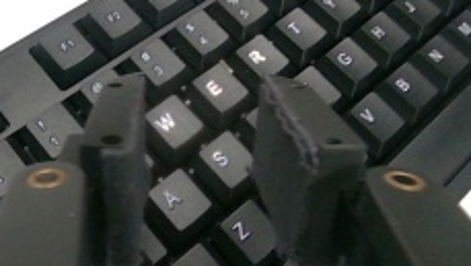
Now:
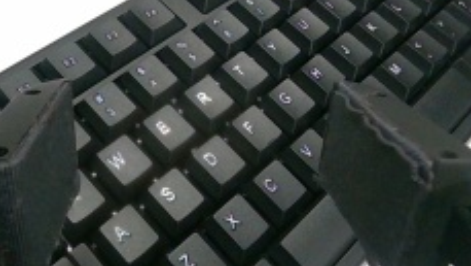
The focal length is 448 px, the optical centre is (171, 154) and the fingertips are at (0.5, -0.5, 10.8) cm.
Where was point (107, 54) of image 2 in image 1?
[153, 9]
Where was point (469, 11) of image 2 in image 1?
out of view
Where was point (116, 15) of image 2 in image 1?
out of view
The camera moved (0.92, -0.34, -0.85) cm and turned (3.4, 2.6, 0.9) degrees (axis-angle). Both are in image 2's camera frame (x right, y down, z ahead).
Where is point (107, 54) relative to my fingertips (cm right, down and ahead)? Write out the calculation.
Same point in image 1: (153, 9)
Lens distortion: small
Corrected for the turn = (153, 9) rotated by (-3.4, -2.6, -0.9) degrees = (131, 38)
Parallax in x = 131 - 107 = 24 px
Pixels from centre = 131 - 171 = -40 px
Depth = (focal length * move right - pixels from centre * move ahead) / parallax = (448 * 0.92 - (-40) * (-0.85)) / 24 = (412.16 - 34) / 24 = 378.16 / 24 = 15.8 cm
Right of the camera = (x - centre x) * depth / focal length = (107 - 171) * 15.8 / 448 = -2.3 cm
Down from the camera = (y - centre y) * depth / focal length = (54 - 154) * 15.8 / 448 = -3.5 cm
From the fingertips = (right, down, depth) - fingertips = (-2.3, -3.5, 15.8) - (0.5, -0.5, 10.8) = (-2.8, -3.0, 5.0) cm
Between the fingers? no
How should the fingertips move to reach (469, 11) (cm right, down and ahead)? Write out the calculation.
Same point in image 1: out of view, so can't triangulate
Estimated depth: about 19.2 cm
Right of the camera: about 13.0 cm
Down from the camera: about -6.2 cm
From the fingertips = (right, down, depth) - fingertips = (13.0, -6.2, 19.2) - (0.5, -0.5, 10.8) = (12.5, -5.7, 8.4) cm
Between the fingers? no
